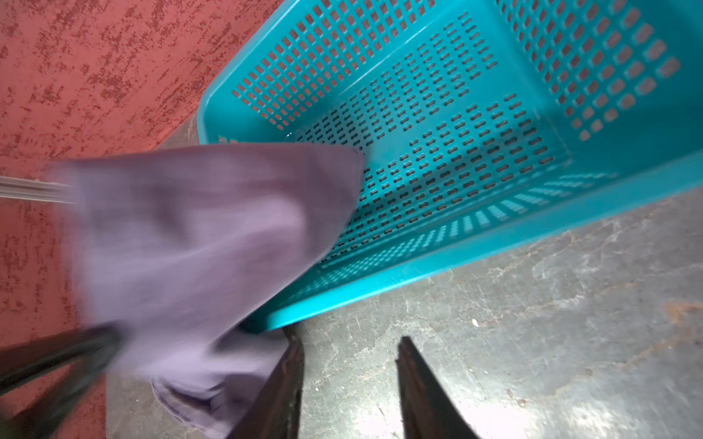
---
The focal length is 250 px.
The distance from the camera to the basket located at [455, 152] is 10 inches.
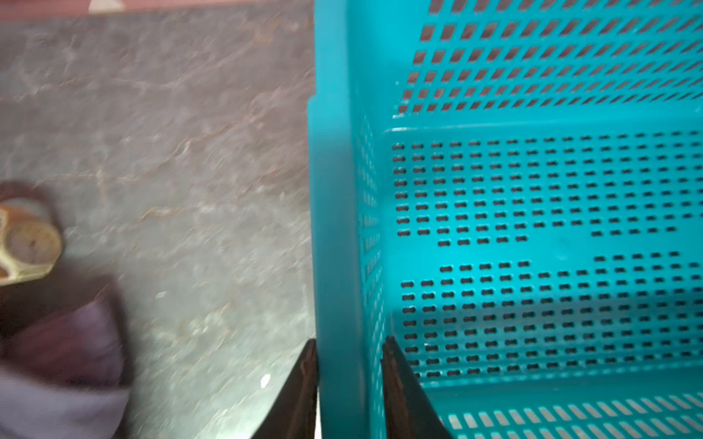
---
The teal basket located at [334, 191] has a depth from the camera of 3 inches.
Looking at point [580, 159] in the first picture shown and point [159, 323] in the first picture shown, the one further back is point [580, 159] in the first picture shown.
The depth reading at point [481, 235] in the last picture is 7 inches.
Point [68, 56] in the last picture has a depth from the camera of 8 inches.
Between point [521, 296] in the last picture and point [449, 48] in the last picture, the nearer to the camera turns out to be point [449, 48] in the last picture.
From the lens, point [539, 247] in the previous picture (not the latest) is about 8 inches away.
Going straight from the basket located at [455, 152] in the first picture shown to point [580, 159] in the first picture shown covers 4 inches.
